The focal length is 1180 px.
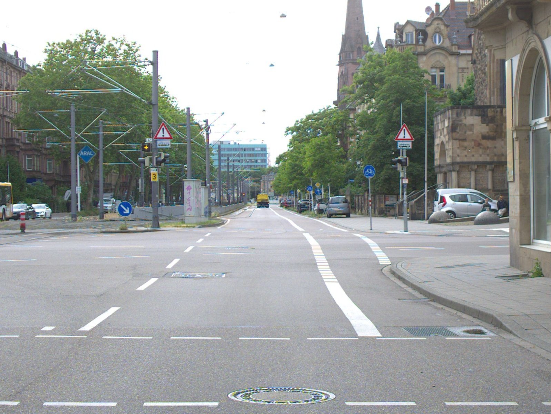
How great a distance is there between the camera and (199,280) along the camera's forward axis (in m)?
21.5

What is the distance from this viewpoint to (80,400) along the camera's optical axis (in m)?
8.43

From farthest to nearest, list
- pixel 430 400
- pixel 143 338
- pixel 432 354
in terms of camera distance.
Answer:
pixel 143 338
pixel 432 354
pixel 430 400

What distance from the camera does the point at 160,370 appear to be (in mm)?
10018

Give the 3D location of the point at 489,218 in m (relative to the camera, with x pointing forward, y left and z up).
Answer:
(55.03, -9.99, -0.56)

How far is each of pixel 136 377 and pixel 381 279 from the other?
508 inches

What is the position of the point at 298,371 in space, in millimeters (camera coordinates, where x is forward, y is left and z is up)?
(9975, -195, -1381)

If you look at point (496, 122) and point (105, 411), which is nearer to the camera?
point (105, 411)

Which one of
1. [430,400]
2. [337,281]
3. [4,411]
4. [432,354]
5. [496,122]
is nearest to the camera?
[4,411]

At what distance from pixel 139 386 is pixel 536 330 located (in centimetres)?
520

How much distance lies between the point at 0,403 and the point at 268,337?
14.8 ft

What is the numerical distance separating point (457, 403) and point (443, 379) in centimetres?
111

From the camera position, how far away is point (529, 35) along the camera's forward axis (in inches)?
819

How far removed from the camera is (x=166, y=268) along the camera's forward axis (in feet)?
79.6

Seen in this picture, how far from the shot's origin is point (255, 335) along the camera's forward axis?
12698 mm

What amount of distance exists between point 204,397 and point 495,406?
210 cm

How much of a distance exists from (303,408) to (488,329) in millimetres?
5488

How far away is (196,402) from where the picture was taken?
8.44 m

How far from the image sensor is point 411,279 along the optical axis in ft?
72.4

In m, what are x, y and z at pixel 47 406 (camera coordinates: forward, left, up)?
(8.23, 1.59, -1.38)

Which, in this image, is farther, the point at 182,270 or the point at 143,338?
the point at 182,270

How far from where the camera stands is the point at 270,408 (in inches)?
322

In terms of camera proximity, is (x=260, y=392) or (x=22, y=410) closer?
(x=22, y=410)
